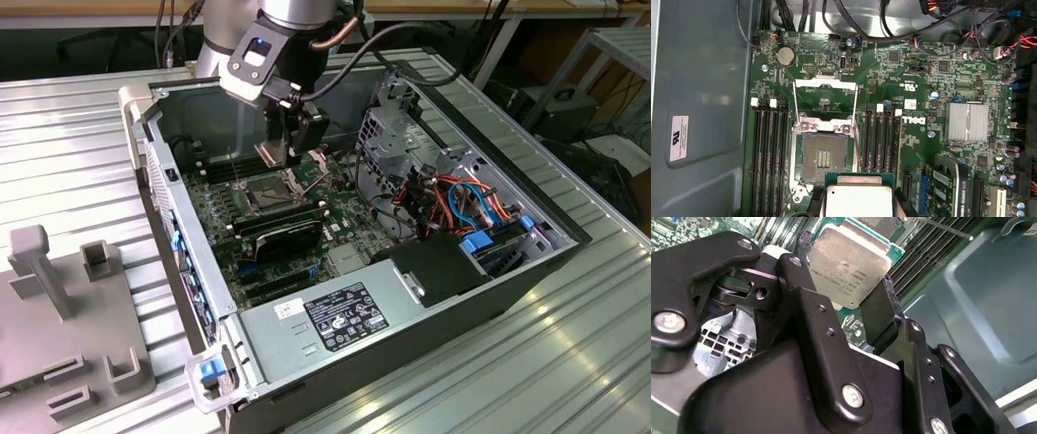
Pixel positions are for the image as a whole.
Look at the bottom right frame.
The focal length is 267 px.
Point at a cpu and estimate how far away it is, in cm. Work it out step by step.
Pixel: (845, 255)
Edges: (813, 241), (879, 281)
Apparent span = √((879 − 813)² + (281 − 241)²) = 77 px
True span ≈ 4.3 cm
Depth = focal length × true span ÷ apparent span = 267 × 4.3 ÷ 77 = 14.9 cm
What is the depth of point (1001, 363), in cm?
16.9
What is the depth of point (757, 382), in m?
0.065
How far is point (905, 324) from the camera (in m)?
0.126
